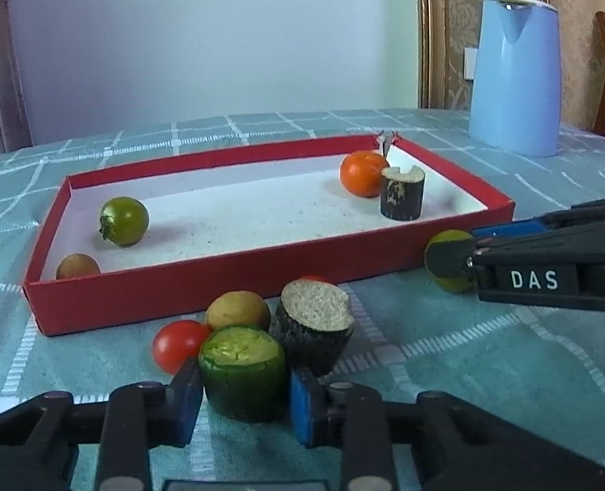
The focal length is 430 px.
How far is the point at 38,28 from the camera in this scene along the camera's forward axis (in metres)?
1.022

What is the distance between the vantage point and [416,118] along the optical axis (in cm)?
70.9

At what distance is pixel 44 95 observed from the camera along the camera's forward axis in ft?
3.699

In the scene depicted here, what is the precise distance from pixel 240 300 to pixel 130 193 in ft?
0.720

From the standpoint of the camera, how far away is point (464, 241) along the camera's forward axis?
20.4 cm

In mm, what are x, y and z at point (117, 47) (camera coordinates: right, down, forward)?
(-536, -607, 1089)

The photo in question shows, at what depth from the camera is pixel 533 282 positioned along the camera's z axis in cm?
13.7

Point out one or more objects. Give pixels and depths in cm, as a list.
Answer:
- dark eggplant chunk (312,327): 16.5 cm
- brown longan (237,310): 18.9 cm
- green cucumber chunk (242,378): 13.7 cm
- red tomato (178,344): 17.4 cm

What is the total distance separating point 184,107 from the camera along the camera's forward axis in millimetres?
1193

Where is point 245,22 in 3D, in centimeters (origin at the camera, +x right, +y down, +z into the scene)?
(-14.5, -64.0, 108.8)

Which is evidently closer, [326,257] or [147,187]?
[326,257]

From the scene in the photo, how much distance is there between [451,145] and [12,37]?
134.2 centimetres

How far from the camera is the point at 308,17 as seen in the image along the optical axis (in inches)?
42.75

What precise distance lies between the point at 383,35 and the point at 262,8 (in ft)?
1.163

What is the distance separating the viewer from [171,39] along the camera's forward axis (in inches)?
43.12

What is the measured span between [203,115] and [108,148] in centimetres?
73.1

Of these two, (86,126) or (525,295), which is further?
(86,126)

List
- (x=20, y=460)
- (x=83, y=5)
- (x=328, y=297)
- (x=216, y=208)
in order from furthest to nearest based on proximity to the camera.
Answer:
1. (x=83, y=5)
2. (x=216, y=208)
3. (x=328, y=297)
4. (x=20, y=460)
